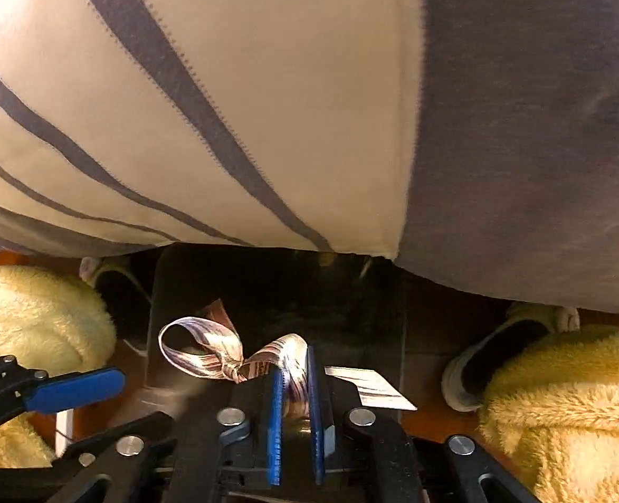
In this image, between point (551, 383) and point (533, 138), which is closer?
point (533, 138)

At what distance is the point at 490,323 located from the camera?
0.384 metres

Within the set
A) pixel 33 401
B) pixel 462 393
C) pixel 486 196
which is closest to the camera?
pixel 486 196

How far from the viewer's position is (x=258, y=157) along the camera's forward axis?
0.076m

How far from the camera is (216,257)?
0.240m

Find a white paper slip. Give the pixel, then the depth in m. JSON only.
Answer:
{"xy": [371, 385], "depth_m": 0.125}

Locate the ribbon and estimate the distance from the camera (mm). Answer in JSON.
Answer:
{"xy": [228, 345], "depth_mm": 135}

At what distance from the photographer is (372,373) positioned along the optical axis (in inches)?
5.15

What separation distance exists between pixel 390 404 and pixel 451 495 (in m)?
0.072

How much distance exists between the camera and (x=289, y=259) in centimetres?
23.0

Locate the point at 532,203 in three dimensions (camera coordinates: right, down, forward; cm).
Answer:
(5.6, -1.3, 6.7)

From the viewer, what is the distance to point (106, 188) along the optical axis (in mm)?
98

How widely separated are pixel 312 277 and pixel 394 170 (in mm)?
158

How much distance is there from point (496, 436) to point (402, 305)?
0.179 m

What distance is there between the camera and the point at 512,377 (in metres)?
0.232

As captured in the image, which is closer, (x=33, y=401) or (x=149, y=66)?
(x=149, y=66)

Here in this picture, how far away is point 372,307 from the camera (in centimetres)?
21.3

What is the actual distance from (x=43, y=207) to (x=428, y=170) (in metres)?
0.161

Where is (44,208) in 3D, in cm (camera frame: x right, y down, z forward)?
(-12.7, -2.4, 11.8)
